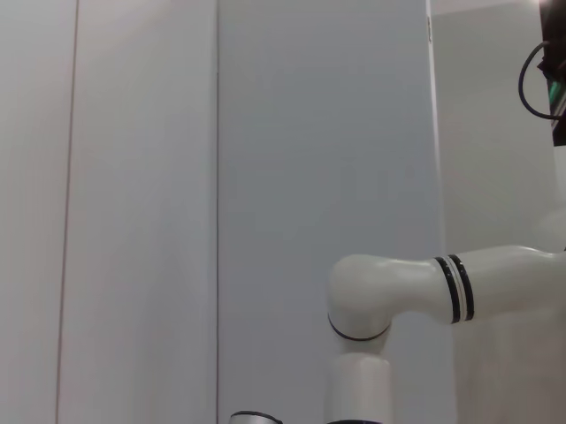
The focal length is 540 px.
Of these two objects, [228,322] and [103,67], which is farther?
[228,322]

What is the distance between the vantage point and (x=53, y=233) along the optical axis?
0.585 meters

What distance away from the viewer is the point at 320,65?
0.945 metres

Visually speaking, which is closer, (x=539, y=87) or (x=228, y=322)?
(x=228, y=322)

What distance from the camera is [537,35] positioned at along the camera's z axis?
1823mm

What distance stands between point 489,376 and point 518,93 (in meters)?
0.946

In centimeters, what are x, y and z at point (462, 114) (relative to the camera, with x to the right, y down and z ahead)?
(63.7, -34.7, 187.2)

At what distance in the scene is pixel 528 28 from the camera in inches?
72.18

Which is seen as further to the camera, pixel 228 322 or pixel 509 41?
pixel 509 41

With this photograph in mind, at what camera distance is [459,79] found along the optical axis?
6.188 ft

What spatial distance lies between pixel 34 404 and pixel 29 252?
0.151m

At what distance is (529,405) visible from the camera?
1717 mm

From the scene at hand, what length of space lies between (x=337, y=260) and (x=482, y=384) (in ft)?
3.765

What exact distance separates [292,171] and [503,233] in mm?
1121

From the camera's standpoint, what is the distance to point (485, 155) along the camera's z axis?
1.834 metres

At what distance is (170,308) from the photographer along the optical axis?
0.790 metres

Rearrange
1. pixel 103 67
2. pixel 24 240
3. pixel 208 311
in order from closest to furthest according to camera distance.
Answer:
pixel 24 240
pixel 103 67
pixel 208 311

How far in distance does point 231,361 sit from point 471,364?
114.8 centimetres

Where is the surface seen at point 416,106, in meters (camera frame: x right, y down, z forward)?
(0.227, -0.177, 0.881)

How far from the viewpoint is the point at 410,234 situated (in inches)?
33.48

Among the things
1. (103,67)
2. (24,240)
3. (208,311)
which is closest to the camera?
(24,240)

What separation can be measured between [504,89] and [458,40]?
0.239 meters

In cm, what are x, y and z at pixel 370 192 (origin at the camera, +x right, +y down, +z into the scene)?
(15.3, -3.7, 88.1)
